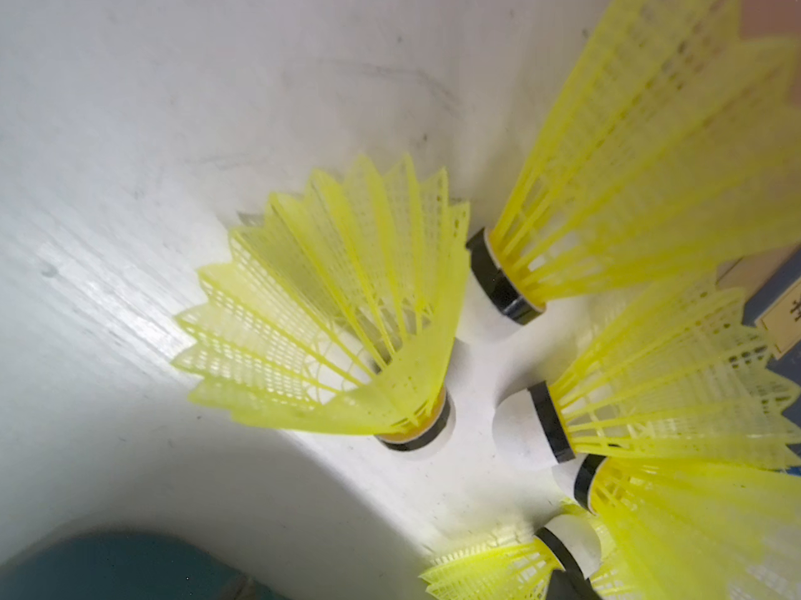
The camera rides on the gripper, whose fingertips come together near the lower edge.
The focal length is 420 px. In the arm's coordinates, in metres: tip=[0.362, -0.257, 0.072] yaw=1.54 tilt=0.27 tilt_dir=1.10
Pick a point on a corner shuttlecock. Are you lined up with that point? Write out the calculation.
Corner shuttlecock: pixel (671, 387)
Going straight down, the gripper lands at: (366, 414)
Gap right in the picture ~ 0.081 m
Gap up in the picture ~ 0.024 m
Picture right, in the arm's axes = (cos(yaw), sin(yaw)) = (cos(1.54), sin(1.54)) = (0.031, 1.000)
Picture up, in the arm's axes = (-sin(yaw), cos(yaw)) = (-1.000, 0.031)
Move = gap right * picture right + gap up * picture up = 0.081 * (0.031, 1.000) + 0.024 * (-1.000, 0.031) = (-0.021, 0.082) m
Goal = tip + move = (0.362, -0.257) + (-0.021, 0.082) = (0.341, -0.175) m
Length of the move = sqrt((-0.021)**2 + 0.082**2) = 0.085 m
Lined up (within 0.02 m)? 0.085 >= 0.02, so no
